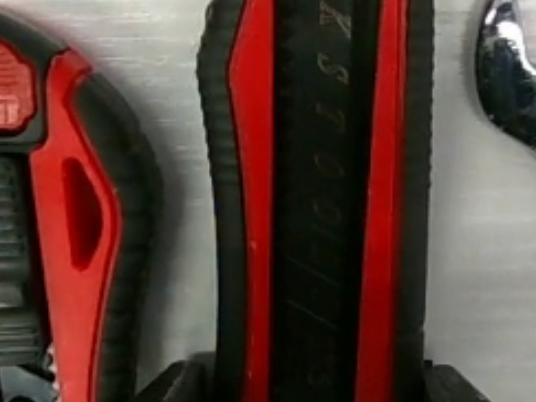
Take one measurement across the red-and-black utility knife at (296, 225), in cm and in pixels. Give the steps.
True size ~ 2.9 cm
Endpoints: (219, 225), (427, 227)
Size in the image = sqrt((427 - 219)**2 + (227 - 225)**2) = 208 px
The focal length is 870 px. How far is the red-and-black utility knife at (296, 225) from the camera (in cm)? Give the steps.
Distance = focal length * true size / size in the image = 870 * 2.9 / 208 = 12.1 cm
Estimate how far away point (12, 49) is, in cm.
11.7
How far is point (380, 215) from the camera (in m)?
0.121
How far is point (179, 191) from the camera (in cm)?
13.9
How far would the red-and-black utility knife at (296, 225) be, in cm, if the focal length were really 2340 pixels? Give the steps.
Distance = focal length * true size / size in the image = 2340 * 2.9 / 208 = 32.6 cm
